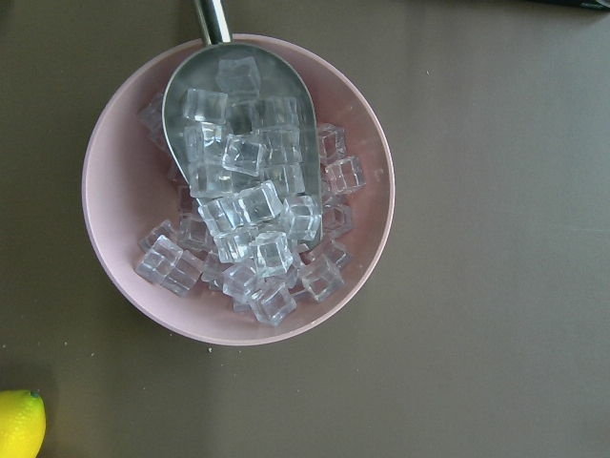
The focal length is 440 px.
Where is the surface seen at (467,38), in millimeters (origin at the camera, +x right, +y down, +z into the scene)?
(142, -166, 388)

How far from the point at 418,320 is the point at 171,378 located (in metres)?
0.22

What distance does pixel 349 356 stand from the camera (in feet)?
1.26

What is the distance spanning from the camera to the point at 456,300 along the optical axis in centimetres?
39.0

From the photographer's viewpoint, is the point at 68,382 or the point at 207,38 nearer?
the point at 207,38

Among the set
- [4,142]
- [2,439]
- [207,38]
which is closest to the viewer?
[207,38]

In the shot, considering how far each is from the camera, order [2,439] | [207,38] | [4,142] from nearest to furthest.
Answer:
1. [207,38]
2. [2,439]
3. [4,142]

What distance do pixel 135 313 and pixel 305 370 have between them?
0.502ft

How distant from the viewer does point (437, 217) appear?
38.8 centimetres

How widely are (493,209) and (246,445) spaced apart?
298 millimetres

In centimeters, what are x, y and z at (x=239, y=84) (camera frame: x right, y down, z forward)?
(-4.4, -9.4, 28.9)

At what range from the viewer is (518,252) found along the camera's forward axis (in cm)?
39.2

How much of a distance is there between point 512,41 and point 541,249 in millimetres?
187

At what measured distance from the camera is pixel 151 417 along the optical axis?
37.6cm

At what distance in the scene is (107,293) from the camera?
0.37 metres

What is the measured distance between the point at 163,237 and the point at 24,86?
191 mm

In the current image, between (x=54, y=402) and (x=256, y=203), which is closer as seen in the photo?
(x=256, y=203)

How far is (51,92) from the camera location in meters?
0.37

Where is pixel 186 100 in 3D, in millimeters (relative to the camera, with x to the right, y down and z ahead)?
(-78, -82, 286)

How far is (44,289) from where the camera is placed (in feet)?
1.21

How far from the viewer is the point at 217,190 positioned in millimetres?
292

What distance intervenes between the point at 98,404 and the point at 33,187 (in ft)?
0.62

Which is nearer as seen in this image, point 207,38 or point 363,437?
point 207,38
